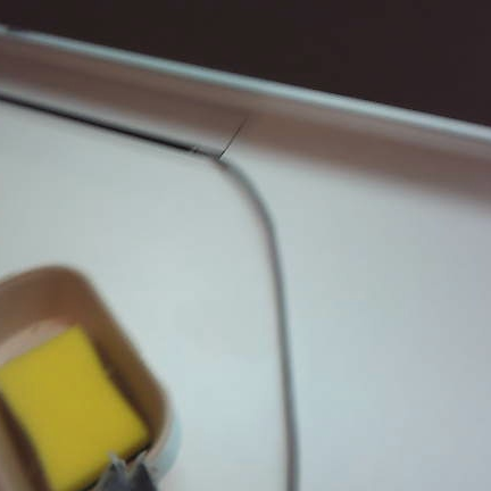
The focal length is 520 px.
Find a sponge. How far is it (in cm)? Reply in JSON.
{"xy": [74, 417], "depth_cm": 34.0}
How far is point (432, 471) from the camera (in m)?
0.342
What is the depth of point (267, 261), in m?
0.465
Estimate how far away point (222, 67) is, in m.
0.622
